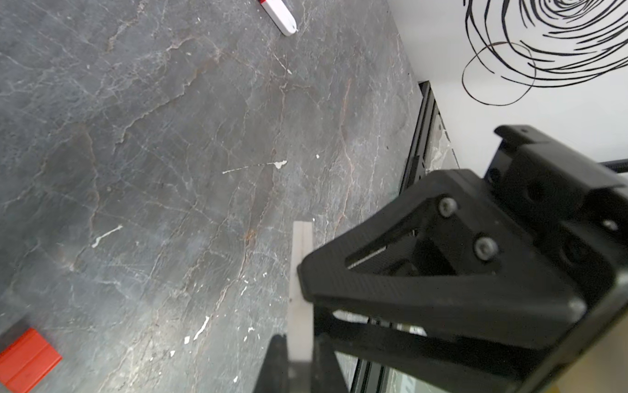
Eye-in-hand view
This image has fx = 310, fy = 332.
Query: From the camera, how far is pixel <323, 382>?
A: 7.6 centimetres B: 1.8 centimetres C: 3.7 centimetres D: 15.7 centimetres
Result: A: 7.6 centimetres
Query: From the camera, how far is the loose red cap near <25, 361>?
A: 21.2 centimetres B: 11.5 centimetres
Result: B: 11.5 centimetres
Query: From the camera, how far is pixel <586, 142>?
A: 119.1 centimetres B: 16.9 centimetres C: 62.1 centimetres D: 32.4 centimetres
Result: C: 62.1 centimetres
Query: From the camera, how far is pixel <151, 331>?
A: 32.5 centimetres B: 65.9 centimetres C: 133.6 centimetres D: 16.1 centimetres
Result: D: 16.1 centimetres
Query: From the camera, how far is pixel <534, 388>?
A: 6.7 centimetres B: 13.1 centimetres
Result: B: 13.1 centimetres
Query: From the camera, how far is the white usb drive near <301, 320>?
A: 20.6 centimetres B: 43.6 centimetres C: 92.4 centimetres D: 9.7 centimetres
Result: D: 9.7 centimetres
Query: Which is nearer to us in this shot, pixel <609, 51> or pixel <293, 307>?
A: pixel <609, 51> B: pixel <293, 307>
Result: B: pixel <293, 307>
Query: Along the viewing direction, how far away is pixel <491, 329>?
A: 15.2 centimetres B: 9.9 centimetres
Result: B: 9.9 centimetres
